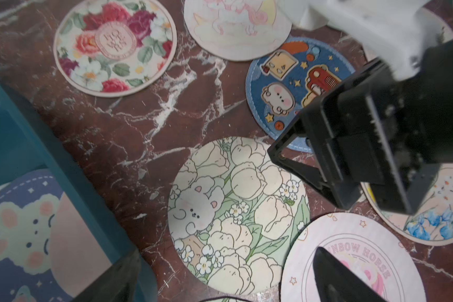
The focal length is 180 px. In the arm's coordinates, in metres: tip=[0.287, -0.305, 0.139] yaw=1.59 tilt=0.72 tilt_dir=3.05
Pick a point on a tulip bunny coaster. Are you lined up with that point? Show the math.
Tulip bunny coaster: at (236, 214)
Where the gripper would land if it went straight down: (217, 225)
Gap right in the image ~ 0.024 m
Gap up in the image ~ 0.013 m
Image right, in the arm's axes = (cos(yaw), sin(yaw)) = (cos(1.59), sin(1.59)) = (-0.019, 1.000)
Image up, in the arm's axes = (-sin(yaw), cos(yaw)) = (-1.000, -0.019)
Move = gap right * image right + gap up * image up = 0.024 * (-0.019, 1.000) + 0.013 * (-1.000, -0.019) = (-0.013, 0.024) m
Target = tip + move = (0.287, -0.305) + (-0.013, 0.024) = (0.274, -0.281) m
Distance to move = sqrt((-0.013)**2 + 0.024**2) = 0.027 m
Lined up (within 0.02 m)? 0.027 >= 0.02, so no
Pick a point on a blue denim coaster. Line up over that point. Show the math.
Blue denim coaster: at (282, 89)
Where the gripper would land if it went straight down: (217, 225)
Gap right in the image ~ 0.097 m
Gap up in the image ~ 0.181 m
Image right, in the arm's axes = (cos(yaw), sin(yaw)) = (cos(1.59), sin(1.59)) = (-0.019, 1.000)
Image up, in the arm's axes = (-sin(yaw), cos(yaw)) = (-1.000, -0.019)
Move = gap right * image right + gap up * image up = 0.097 * (-0.019, 1.000) + 0.181 * (-1.000, -0.019) = (-0.183, 0.094) m
Target = tip + move = (0.287, -0.305) + (-0.183, 0.094) = (0.104, -0.211) m
Distance to move = sqrt((-0.183)**2 + 0.094**2) = 0.206 m
Lined up before the move (within 0.02 m)? 0.206 >= 0.02, so no
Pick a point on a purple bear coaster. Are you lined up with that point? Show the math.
Purple bear coaster: at (23, 230)
Where the gripper would land if it went straight down: (217, 225)
Gap right in the image ~ -0.212 m
Gap up in the image ~ 0.000 m
Image right, in the arm's axes = (cos(yaw), sin(yaw)) = (cos(1.59), sin(1.59)) = (-0.019, 1.000)
Image up, in the arm's axes = (-sin(yaw), cos(yaw)) = (-1.000, -0.019)
Move = gap right * image right + gap up * image up = -0.212 * (-0.019, 1.000) + 0.000 * (-1.000, -0.019) = (0.004, -0.212) m
Target = tip + move = (0.287, -0.305) + (0.004, -0.212) = (0.291, -0.517) m
Distance to move = sqrt(0.004**2 + (-0.212)**2) = 0.212 m
Lined up (within 0.02 m)? 0.212 >= 0.02, so no
